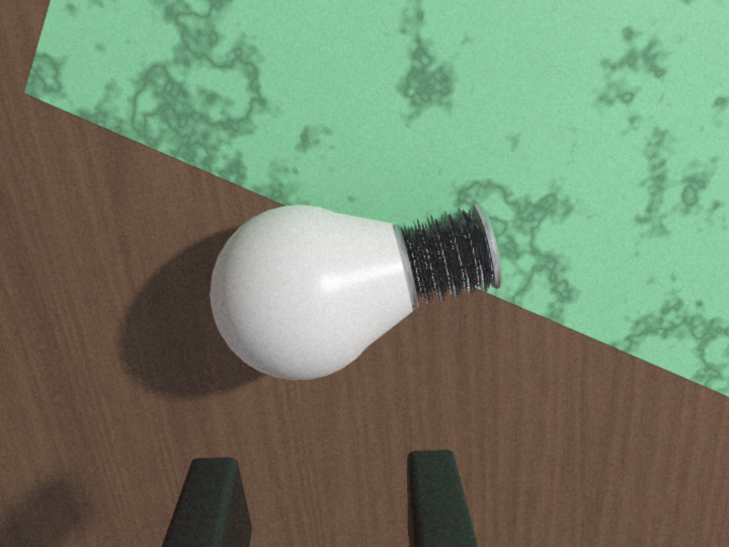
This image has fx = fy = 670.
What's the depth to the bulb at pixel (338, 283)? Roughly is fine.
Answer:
174 mm
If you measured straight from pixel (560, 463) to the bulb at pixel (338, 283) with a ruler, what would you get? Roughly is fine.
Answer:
134 mm
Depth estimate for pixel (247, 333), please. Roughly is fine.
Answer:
176 mm
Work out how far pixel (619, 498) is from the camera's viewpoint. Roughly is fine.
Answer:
263 mm
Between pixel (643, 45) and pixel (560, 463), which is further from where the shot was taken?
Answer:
Pixel (560, 463)
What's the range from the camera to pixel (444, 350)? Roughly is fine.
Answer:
234 mm
